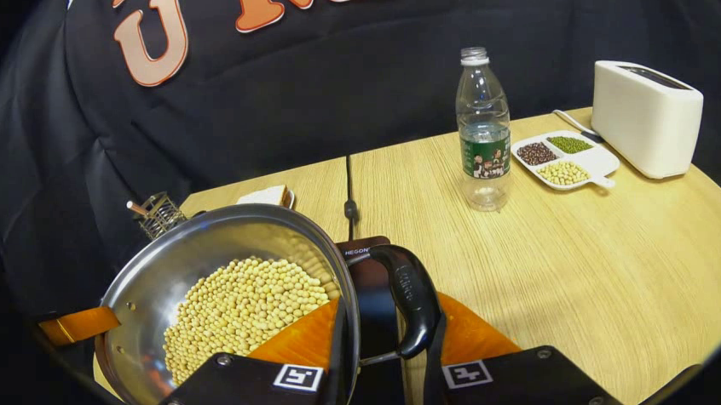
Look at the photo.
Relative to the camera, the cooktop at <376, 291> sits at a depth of 20.7cm.
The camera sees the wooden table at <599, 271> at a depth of 20.2cm.
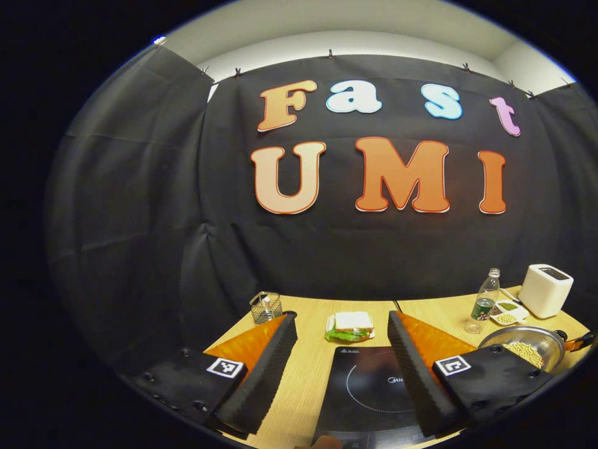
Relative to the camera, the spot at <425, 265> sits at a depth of 64.0cm.
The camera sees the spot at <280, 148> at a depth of 77.8cm.
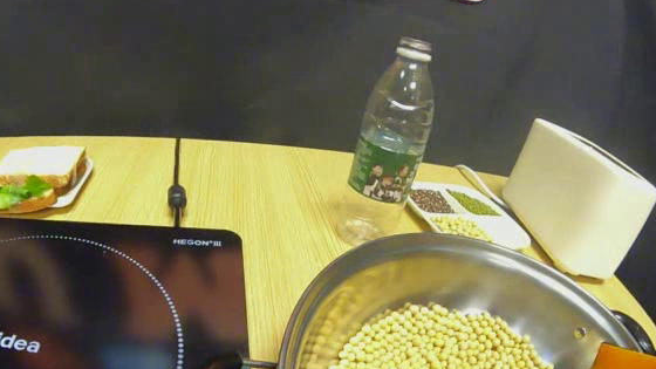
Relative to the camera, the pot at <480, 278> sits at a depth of 25.7cm.
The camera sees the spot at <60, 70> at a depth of 48.9cm.
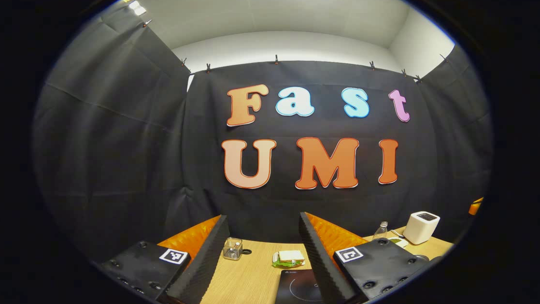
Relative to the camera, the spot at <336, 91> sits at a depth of 87.4cm.
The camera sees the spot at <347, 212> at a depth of 74.5cm.
